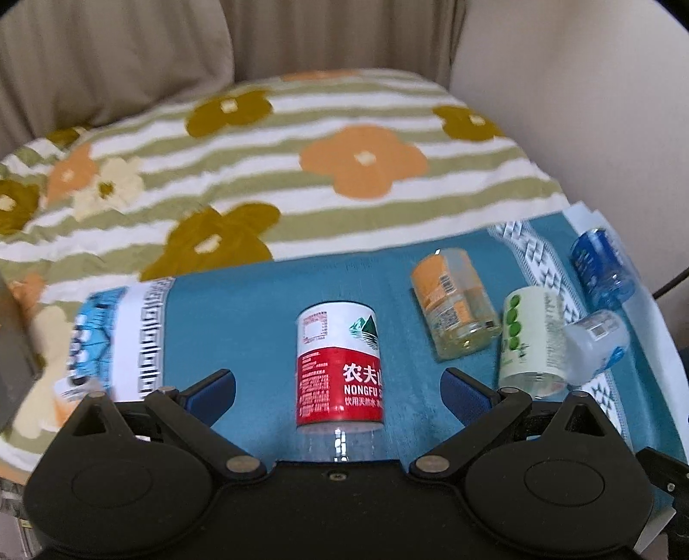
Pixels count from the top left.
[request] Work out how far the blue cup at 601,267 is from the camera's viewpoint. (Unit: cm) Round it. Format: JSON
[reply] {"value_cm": 27}
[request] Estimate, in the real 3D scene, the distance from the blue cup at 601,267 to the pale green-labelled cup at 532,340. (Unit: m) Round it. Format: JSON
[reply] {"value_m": 0.16}
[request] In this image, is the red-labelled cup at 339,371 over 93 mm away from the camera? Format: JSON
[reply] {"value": true}
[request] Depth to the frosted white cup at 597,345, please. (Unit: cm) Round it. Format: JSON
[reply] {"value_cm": 21}
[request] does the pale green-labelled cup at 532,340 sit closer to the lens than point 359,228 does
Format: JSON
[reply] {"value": true}
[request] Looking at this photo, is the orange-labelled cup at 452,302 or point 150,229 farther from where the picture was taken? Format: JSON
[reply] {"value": "point 150,229"}
